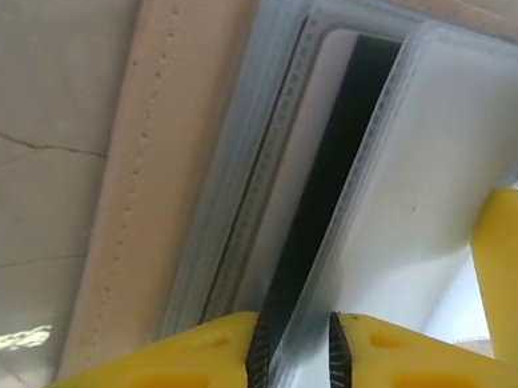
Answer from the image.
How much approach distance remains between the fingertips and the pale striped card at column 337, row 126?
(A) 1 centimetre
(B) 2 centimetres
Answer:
(A) 1 centimetre
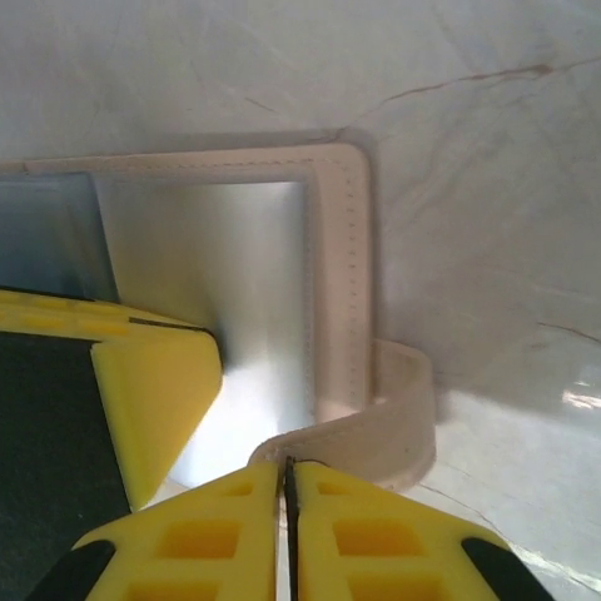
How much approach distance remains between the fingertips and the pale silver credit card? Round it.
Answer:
4 centimetres
